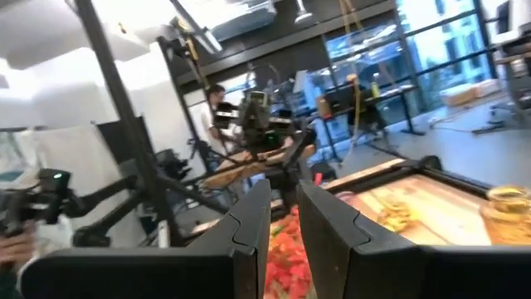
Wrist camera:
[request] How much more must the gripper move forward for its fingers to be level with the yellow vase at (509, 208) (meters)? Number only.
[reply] 0.191
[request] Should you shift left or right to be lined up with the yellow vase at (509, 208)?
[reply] right
